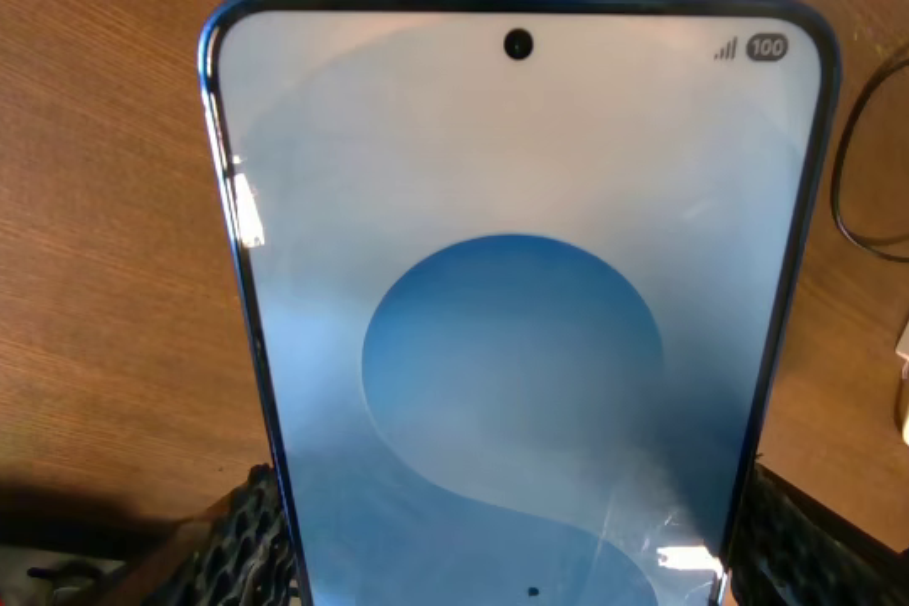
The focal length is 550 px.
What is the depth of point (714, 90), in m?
0.066
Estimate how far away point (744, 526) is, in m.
0.089
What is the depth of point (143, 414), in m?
0.304
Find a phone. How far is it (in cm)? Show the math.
Location: (519, 170)
Edge pixels: (243, 302), (788, 302)
Apparent span = 788 - 243 = 545 px
True span ≈ 7.6 cm
Depth = focal length · true span / apparent span = 550 · 7.6 / 545 = 7.7 cm
